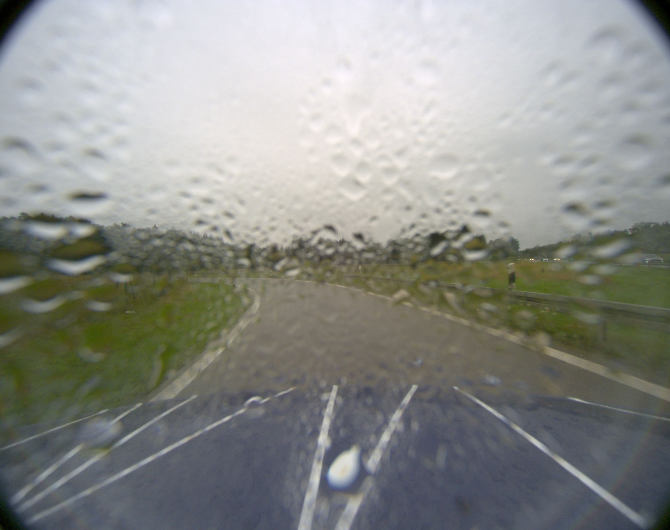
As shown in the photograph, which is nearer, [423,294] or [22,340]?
[22,340]

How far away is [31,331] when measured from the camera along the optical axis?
15.9 feet

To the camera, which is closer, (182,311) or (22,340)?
(22,340)

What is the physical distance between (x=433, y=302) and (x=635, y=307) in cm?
474

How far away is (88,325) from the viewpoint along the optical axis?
6.00 metres

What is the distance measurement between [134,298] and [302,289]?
909 centimetres

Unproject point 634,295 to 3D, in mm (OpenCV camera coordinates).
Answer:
(9906, 932, 7812)

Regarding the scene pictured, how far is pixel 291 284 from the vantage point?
2015 centimetres

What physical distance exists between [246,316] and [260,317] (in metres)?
0.71

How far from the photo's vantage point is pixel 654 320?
4.92 meters

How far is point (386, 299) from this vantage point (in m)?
9.97

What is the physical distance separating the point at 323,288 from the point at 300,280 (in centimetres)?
923

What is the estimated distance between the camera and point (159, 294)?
34.7 feet

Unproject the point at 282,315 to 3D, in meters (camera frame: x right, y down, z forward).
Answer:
(-1.84, 1.64, 8.02)

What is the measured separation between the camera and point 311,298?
1149cm

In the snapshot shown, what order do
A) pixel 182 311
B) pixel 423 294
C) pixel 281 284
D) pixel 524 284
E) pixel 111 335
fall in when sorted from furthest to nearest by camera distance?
pixel 281 284, pixel 524 284, pixel 423 294, pixel 182 311, pixel 111 335

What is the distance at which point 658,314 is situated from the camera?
18.4 ft

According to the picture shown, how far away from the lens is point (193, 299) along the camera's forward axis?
12.2 meters

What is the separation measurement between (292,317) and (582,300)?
8.96 meters

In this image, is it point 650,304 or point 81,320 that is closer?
point 81,320

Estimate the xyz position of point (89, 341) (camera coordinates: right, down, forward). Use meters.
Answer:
(-5.59, 1.66, 5.33)

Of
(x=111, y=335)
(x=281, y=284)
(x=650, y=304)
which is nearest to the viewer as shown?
(x=111, y=335)

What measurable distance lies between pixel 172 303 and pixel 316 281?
39.6 ft
